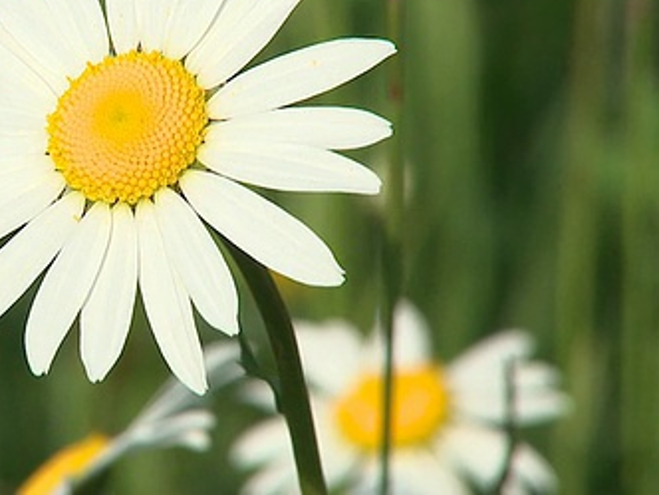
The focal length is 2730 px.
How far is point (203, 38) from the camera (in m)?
0.24
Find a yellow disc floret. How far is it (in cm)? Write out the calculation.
Location: (128, 126)
Endpoints: (62, 173), (193, 78)
Apparent span = √((193 − 62)² + (173 − 78)²) = 162 px
Real span ≈ 1.5 cm
Distance = focal length × real span ÷ apparent span = 2730 × 1.5 ÷ 162 = 25.3 cm
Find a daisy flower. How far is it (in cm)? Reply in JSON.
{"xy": [131, 136], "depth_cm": 24.2}
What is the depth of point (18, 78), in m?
0.25
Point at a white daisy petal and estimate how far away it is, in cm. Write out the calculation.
Location: (296, 76)
Endpoints: (207, 108), (392, 44)
Apparent span = √((392 − 207)² + (108 − 44)²) = 196 px
Real span ≈ 1.7 cm
Distance = focal length × real span ÷ apparent span = 2730 × 1.7 ÷ 196 = 23.7 cm
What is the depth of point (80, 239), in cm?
24.1
